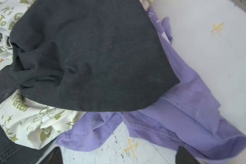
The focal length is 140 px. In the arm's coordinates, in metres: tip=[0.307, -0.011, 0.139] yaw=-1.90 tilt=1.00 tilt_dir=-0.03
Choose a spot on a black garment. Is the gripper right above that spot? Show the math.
Black garment: pixel (90, 44)
Where the gripper would land: (157, 151)
Gap right in the image ≈ -0.064 m
Gap up in the image ≈ 0.136 m
Image right, in the arm's axes = (cos(yaw), sin(yaw)) = (cos(-1.90), sin(-1.90)) = (-0.323, -0.946)
Image up, in the arm's axes = (-sin(yaw), cos(yaw)) = (0.946, -0.323)
Move = gap right × image right + gap up × image up = -0.064 × (-0.323, -0.946) + 0.136 × (0.946, -0.323) = (0.149, 0.017) m
Target = tip + move = (0.307, -0.011) + (0.149, 0.017) = (0.456, 0.006) m
Length of the move = √(0.149² + 0.017²) = 0.150 m
Lined up (within 0.02 m)? 0.150 ≥ 0.02, so no
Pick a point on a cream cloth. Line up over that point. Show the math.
Cream cloth: pixel (33, 125)
Where the gripper would land: (157, 151)
Gap right in the image ≈ -0.153 m
Gap up in the image ≈ 0.032 m
Image right, in the arm's axes = (cos(yaw), sin(yaw)) = (cos(-1.90), sin(-1.90)) = (-0.323, -0.946)
Image up, in the arm's axes = (-sin(yaw), cos(yaw)) = (0.946, -0.323)
Move = gap right × image right + gap up × image up = -0.153 × (-0.323, -0.946) + 0.032 × (0.946, -0.323) = (0.080, 0.134) m
Target = tip + move = (0.307, -0.011) + (0.080, 0.134) = (0.387, 0.123) m
Length of the move = √(0.080² + 0.134²) = 0.156 m
Lined up before the move (within 0.02 m)? 0.156 ≥ 0.02, so no
